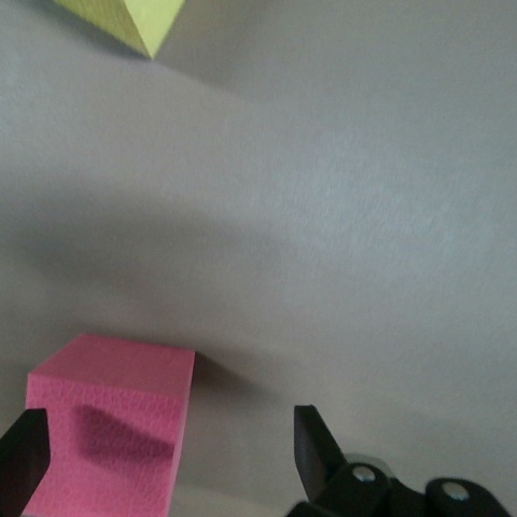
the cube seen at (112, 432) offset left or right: left 2.2 cm
